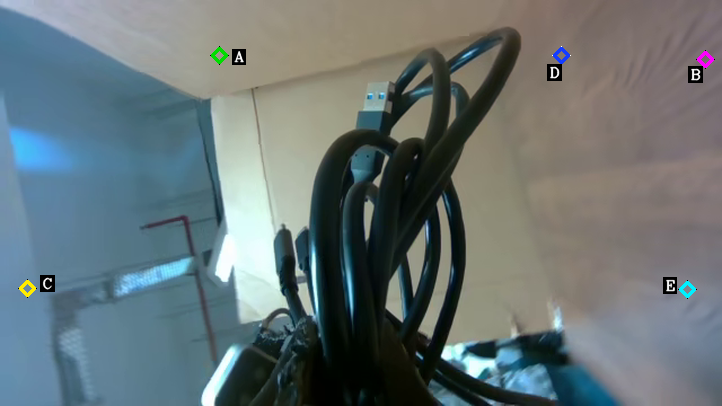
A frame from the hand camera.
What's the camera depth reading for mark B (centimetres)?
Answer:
32.4 cm
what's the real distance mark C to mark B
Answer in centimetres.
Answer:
278.0 cm
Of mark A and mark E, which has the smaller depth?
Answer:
mark E
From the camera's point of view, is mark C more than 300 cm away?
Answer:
no
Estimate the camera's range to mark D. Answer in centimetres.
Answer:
57.2 cm
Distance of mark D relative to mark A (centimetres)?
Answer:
61.9 cm
